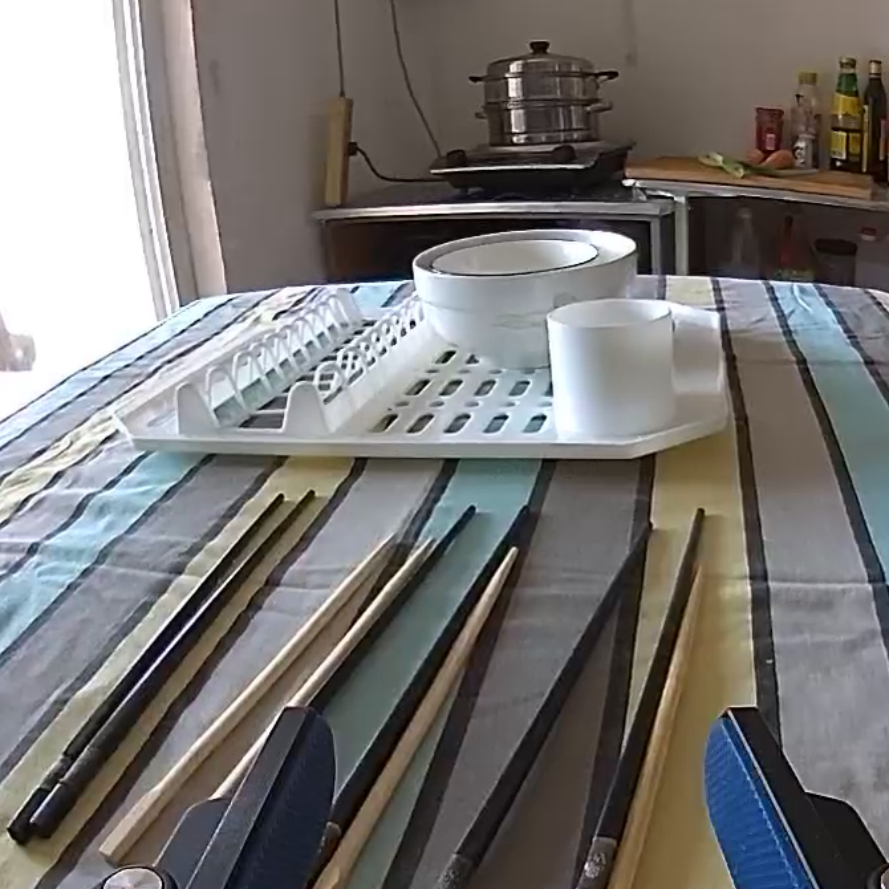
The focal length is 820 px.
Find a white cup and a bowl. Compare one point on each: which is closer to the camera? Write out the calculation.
White cup: at (611, 352), depth ≈ 40.3 cm
Bowl: at (492, 287), depth ≈ 48.7 cm
Compare the depths: 40.3 < 48.7
Closer: white cup
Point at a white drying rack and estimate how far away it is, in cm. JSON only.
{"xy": [360, 389], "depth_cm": 50.2}
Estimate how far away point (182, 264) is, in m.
1.38
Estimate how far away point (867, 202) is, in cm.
117.9
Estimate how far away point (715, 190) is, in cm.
126.7
